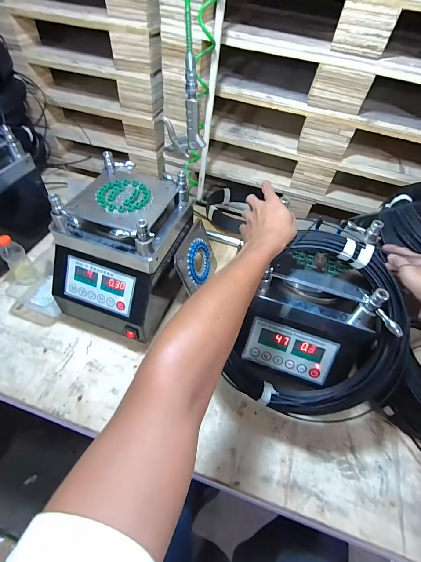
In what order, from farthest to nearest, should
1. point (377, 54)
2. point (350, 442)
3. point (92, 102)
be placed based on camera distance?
1. point (92, 102)
2. point (377, 54)
3. point (350, 442)

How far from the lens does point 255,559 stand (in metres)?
0.745

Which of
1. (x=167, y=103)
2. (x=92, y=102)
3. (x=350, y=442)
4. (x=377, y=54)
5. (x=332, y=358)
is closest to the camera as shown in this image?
(x=332, y=358)

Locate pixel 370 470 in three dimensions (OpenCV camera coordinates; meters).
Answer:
(0.302, 0.359, 0.538)

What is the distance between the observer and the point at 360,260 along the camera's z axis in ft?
1.409

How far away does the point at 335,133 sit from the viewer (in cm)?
81.5

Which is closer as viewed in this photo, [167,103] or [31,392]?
[31,392]

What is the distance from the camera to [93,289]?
0.589m

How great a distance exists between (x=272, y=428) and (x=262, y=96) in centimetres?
85.6

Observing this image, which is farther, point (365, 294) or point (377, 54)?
point (377, 54)

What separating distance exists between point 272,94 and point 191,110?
1.288ft

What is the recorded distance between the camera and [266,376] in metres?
0.548

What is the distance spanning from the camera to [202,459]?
1.749 ft

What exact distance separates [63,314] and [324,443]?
0.634m

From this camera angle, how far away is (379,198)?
0.891 metres

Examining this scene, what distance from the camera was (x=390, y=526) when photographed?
48.6 cm

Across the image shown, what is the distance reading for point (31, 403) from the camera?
0.572m

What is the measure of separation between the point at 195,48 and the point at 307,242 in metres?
0.682

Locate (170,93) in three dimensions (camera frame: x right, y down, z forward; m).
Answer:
(-0.125, -0.586, 0.886)

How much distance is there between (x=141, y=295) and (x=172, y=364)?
0.368 m

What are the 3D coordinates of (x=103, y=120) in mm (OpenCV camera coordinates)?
(-402, -600, 1064)

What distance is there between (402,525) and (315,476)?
0.151 m

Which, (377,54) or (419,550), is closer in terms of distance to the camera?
(419,550)
